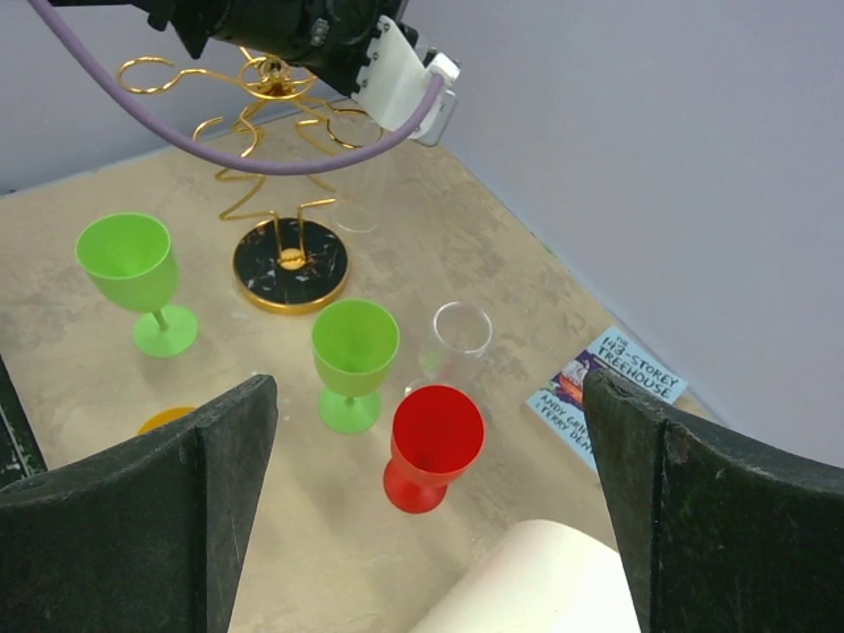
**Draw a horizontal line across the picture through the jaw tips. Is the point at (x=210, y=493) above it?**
No.

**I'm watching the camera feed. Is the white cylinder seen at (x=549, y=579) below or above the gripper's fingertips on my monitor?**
The white cylinder seen at (x=549, y=579) appears below the gripper's fingertips in the image.

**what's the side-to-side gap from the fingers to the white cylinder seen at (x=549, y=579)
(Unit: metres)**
0.082 m to the right, roughly.

